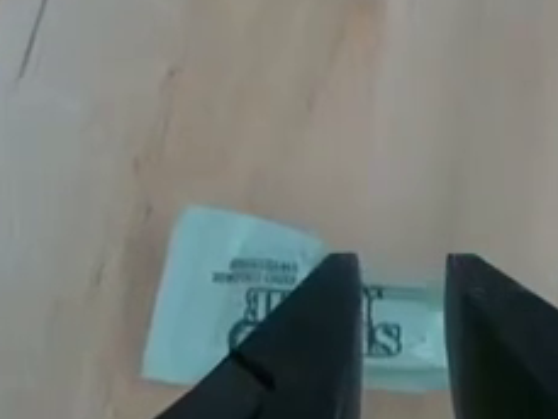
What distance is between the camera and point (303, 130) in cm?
17.2

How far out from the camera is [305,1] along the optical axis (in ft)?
0.594

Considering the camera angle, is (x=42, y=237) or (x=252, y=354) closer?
(x=252, y=354)

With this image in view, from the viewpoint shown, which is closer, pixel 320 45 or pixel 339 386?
pixel 339 386

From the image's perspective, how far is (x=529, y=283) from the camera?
6.27 inches

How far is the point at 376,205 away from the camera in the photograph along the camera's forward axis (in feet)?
0.544

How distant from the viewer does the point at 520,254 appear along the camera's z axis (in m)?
0.161

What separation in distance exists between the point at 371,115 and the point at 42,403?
88 millimetres

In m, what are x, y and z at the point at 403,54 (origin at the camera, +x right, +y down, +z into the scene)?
(0.028, -0.035, 0.176)

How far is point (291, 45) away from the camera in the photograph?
0.178 m

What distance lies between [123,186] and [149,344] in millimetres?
34

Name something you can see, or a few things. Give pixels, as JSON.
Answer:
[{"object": "flat packet", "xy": [264, 308]}]

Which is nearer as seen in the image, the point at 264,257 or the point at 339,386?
the point at 339,386

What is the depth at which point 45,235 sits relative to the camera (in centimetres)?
16.9

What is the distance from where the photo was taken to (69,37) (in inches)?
7.17

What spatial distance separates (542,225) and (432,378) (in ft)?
0.135

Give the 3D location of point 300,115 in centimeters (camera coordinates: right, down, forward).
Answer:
(0.5, -2.1, 17.3)

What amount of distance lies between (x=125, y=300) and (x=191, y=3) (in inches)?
2.72
